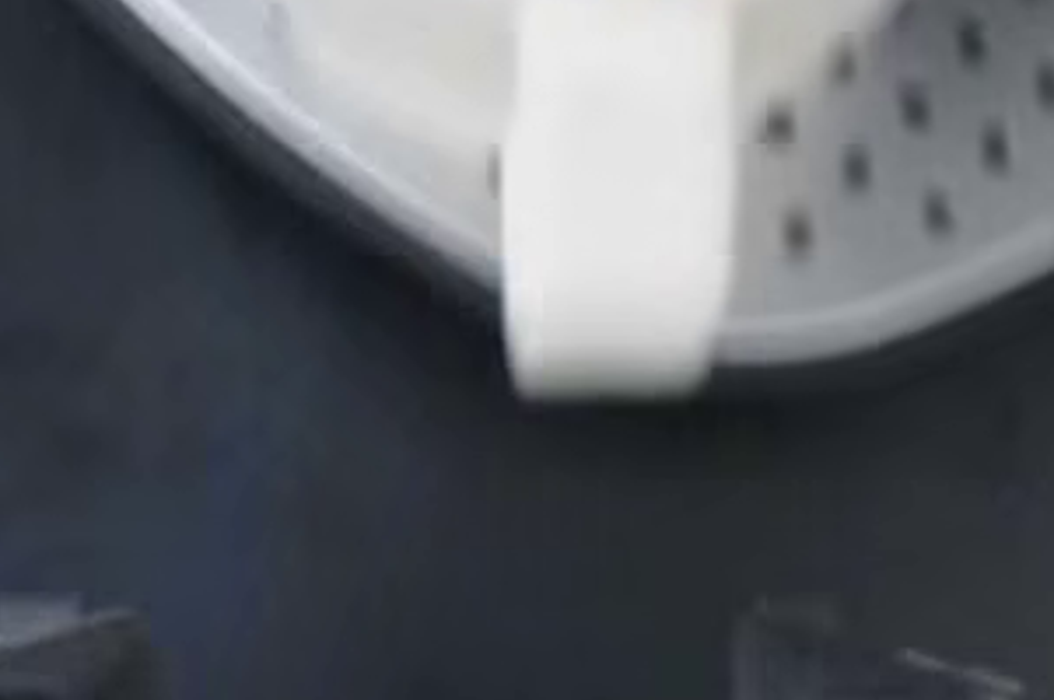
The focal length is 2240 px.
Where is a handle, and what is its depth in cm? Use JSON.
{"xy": [621, 166], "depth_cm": 15.6}
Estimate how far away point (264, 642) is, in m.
0.260
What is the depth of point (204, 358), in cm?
26.0
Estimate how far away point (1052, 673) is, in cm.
25.8
